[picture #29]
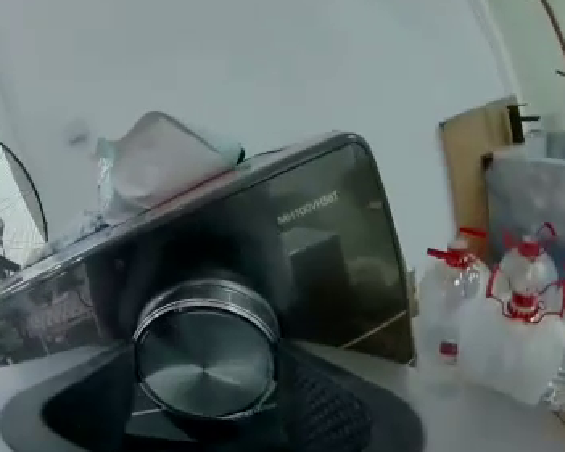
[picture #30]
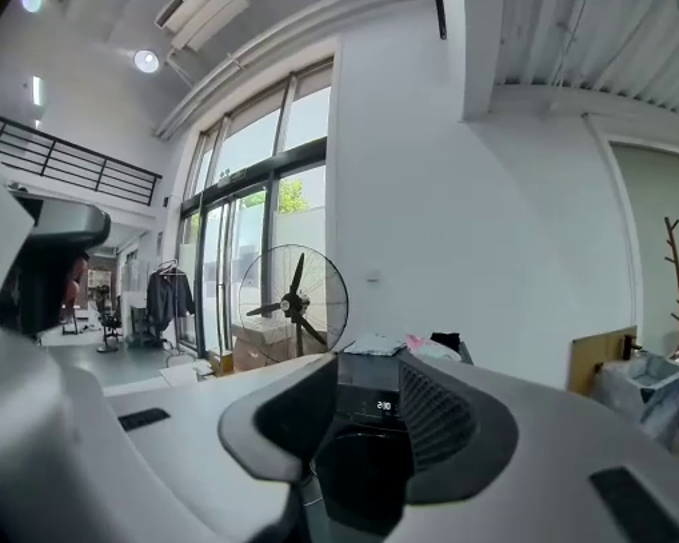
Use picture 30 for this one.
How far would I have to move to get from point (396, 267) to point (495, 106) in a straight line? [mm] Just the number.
1666

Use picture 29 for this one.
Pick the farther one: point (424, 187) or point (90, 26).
point (424, 187)

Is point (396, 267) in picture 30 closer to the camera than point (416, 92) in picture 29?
nope

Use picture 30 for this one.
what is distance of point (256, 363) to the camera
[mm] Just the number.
1789

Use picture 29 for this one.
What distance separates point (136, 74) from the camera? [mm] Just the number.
758

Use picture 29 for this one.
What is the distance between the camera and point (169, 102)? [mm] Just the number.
824

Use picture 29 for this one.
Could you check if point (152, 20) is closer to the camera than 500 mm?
nope

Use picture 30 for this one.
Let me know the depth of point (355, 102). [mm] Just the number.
1707

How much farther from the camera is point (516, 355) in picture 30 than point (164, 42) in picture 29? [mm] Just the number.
314

